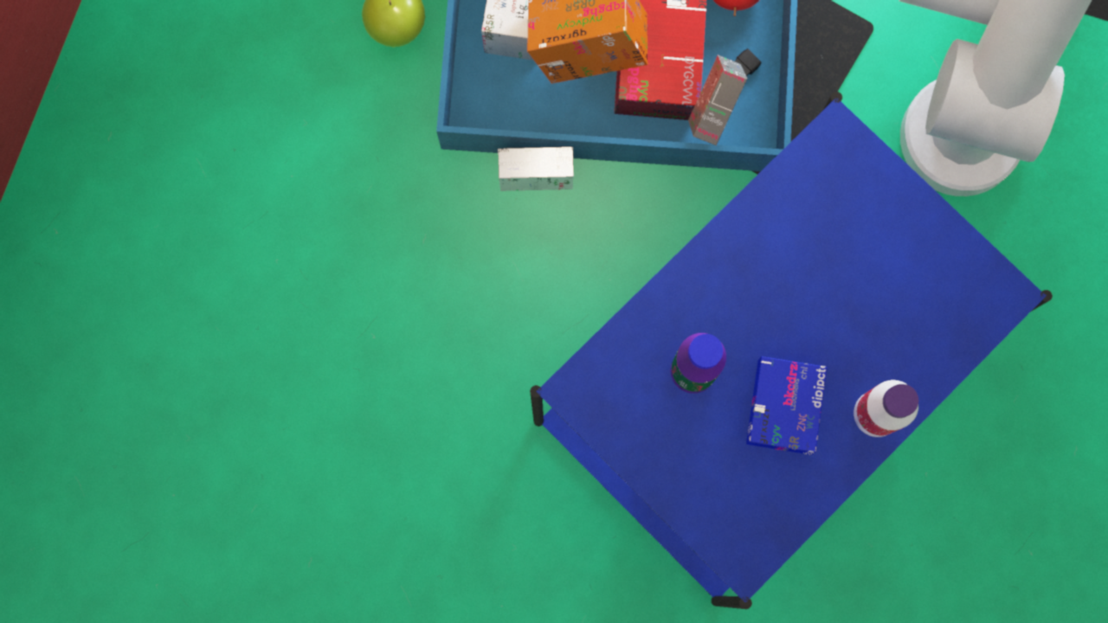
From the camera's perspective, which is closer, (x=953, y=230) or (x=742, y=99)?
(x=953, y=230)

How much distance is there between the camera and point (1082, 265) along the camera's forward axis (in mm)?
1866

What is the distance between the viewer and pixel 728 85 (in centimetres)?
174.9

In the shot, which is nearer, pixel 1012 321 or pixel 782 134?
pixel 1012 321

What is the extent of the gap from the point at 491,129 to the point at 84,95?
0.496 m

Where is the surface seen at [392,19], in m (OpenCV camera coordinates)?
(-0.186, -0.337, 1.848)

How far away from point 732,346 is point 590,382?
143 mm

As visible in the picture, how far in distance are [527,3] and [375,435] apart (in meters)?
0.524

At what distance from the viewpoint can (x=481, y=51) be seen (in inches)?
74.96

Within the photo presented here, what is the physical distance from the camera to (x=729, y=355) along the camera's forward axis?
5.121 feet

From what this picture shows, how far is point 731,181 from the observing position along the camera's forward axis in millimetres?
1883

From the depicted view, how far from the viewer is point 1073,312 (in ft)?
6.089

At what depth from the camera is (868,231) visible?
5.190 ft

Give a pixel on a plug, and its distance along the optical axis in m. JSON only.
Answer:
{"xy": [748, 61], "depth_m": 1.886}

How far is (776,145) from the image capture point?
6.162 feet

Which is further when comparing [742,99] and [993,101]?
[742,99]

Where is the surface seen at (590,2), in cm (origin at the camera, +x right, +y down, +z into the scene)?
(4.1, -34.3, 177.6)

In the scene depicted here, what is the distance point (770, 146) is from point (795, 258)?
1.110 ft
